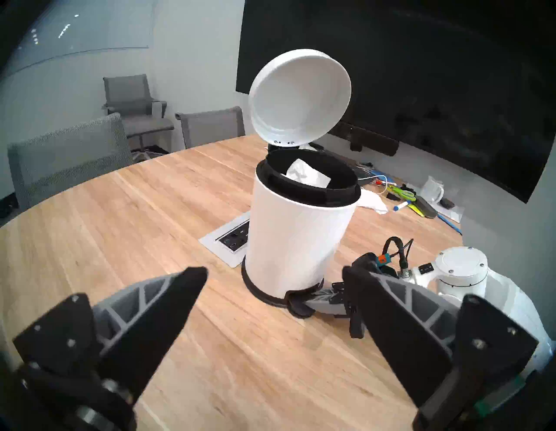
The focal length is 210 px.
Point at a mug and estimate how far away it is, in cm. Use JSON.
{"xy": [433, 189], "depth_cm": 87.2}
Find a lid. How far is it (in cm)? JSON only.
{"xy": [300, 95], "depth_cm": 35.5}
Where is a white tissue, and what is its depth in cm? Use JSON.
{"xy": [300, 171], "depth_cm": 36.0}
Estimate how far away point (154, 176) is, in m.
0.702
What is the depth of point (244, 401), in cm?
26.1
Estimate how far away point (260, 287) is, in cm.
39.6
